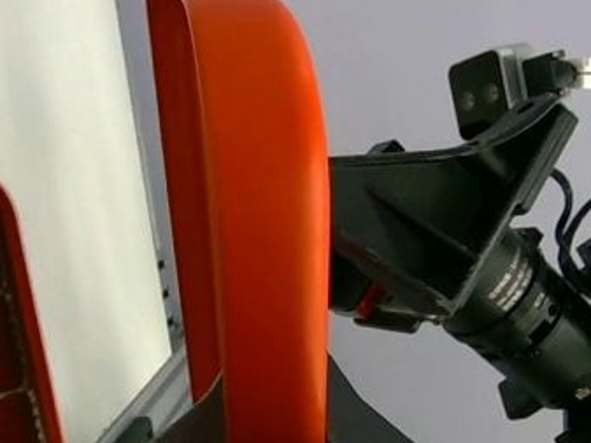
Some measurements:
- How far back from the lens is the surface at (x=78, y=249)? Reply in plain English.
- Estimated at 0.476 m.
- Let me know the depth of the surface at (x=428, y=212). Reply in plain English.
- Somewhere near 0.264 m.
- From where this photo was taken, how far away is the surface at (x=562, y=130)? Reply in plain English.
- Estimated at 0.277 m.
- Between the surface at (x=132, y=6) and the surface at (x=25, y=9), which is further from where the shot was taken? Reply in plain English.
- That would be the surface at (x=132, y=6).
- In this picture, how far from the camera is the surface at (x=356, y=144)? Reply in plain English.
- Looks like 0.692 m.
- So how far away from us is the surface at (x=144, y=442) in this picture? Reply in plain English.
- 0.511 m, roughly.
